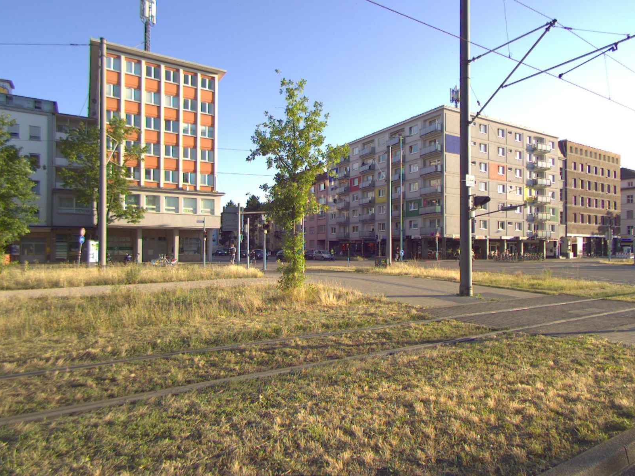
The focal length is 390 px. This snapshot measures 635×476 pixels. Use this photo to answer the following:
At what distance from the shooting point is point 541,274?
1667 cm

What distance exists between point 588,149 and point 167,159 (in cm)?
7705

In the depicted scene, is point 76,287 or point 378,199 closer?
point 76,287

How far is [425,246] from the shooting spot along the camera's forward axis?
61.8m

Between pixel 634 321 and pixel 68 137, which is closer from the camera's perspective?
pixel 634 321

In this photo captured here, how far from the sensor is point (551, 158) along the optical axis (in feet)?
230

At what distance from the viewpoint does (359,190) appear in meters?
71.6

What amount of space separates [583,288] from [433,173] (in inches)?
1803

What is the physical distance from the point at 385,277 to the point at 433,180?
149 ft

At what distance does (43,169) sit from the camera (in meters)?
43.9

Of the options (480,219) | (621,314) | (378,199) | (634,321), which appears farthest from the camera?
(378,199)

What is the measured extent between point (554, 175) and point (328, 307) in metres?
75.1

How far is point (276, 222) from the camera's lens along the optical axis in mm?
10213

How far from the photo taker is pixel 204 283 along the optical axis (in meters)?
12.8

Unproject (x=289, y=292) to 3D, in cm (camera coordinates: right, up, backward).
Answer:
(-71, -131, -985)

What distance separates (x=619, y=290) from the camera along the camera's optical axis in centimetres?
1341

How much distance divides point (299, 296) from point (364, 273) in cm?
853

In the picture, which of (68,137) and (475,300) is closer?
(475,300)

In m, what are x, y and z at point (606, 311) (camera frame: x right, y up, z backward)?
(6.53, -1.61, -8.95)

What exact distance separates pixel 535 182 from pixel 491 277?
5932 centimetres

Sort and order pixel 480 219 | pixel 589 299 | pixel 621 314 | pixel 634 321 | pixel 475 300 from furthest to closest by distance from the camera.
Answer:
pixel 480 219 → pixel 589 299 → pixel 475 300 → pixel 621 314 → pixel 634 321

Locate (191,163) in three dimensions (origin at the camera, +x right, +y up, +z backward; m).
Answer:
(-15.02, 8.53, -46.22)

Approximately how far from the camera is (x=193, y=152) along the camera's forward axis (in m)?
46.5
